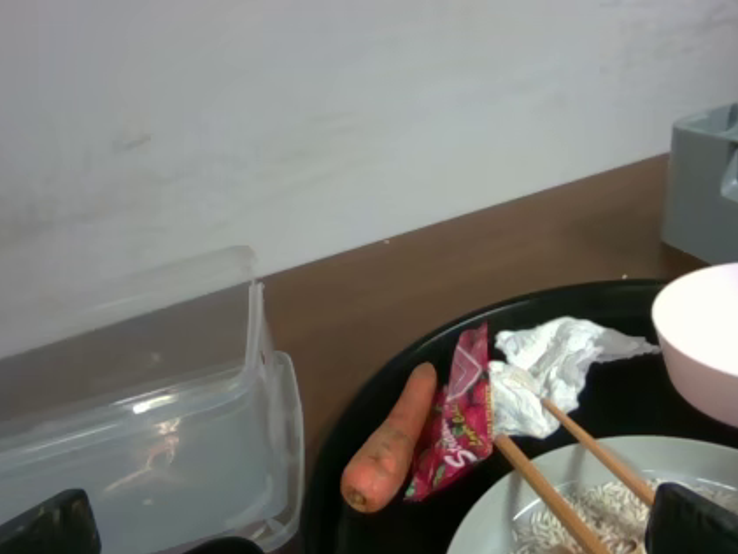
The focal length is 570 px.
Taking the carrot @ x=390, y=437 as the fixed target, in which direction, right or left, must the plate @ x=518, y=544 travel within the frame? left
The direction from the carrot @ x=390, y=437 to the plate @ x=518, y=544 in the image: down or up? down
